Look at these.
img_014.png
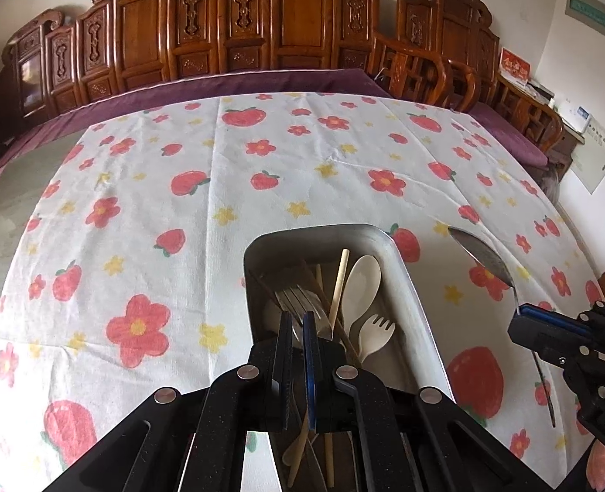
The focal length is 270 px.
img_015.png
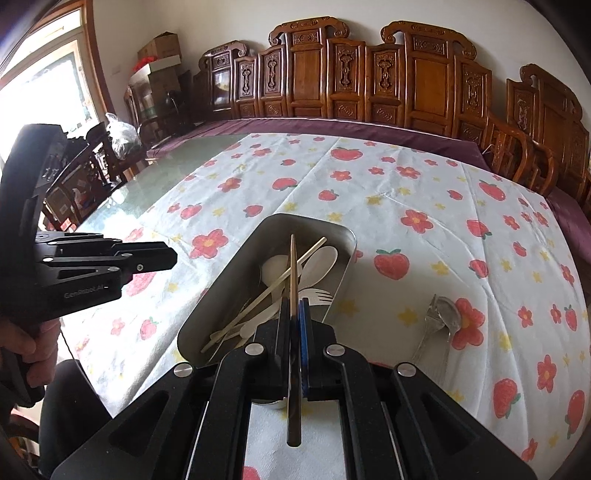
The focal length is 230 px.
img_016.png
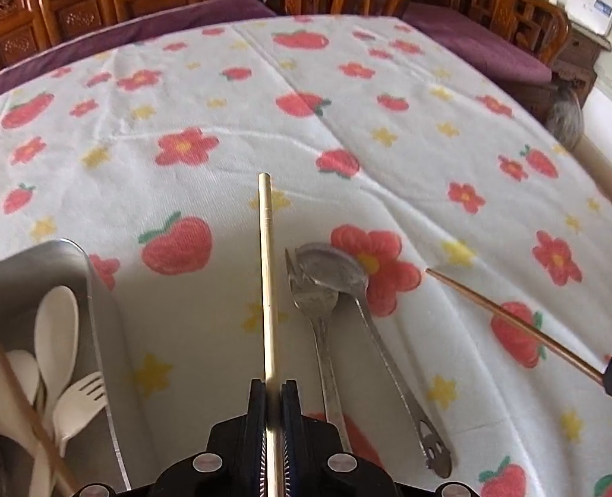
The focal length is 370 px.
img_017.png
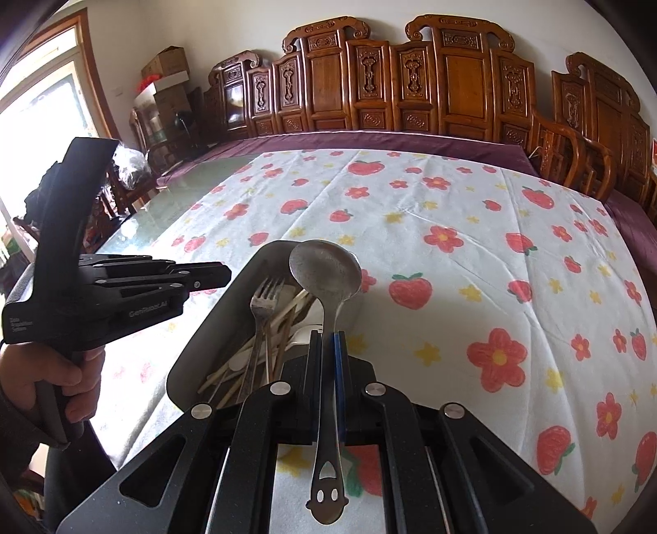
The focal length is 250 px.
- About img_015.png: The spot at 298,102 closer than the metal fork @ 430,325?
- no
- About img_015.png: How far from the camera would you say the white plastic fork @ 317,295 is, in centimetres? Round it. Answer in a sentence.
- I'd estimate 24 cm.
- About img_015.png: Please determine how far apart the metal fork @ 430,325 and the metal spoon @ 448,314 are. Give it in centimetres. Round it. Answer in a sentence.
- I get 3 cm.
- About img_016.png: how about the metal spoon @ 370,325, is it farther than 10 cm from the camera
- yes
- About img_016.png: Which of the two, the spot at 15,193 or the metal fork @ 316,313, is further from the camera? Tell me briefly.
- The spot at 15,193.
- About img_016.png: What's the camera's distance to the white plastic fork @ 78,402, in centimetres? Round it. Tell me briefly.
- Somewhere near 15 cm.
